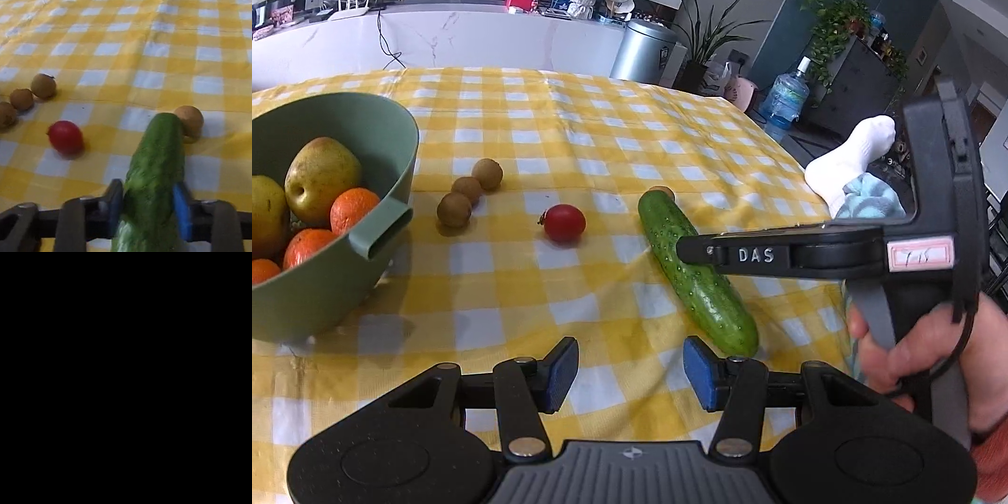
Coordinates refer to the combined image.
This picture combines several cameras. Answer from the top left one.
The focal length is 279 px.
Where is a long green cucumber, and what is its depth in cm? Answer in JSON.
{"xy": [156, 179], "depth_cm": 14.4}
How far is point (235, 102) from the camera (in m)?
0.266
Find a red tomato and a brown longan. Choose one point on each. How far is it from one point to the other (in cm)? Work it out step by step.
Red tomato: pixel (65, 136), depth ≈ 22.4 cm
Brown longan: pixel (189, 120), depth ≈ 22.6 cm
Gap across the image ≈ 10.4 cm
Depth gap = 22.6 − 22.4 = 0.2 cm
Total distance = √(gap across the image² + depth gap²) = √(10.4² + 0.2²) = 10.4 cm
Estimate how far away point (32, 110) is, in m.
0.278
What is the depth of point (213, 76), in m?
0.295
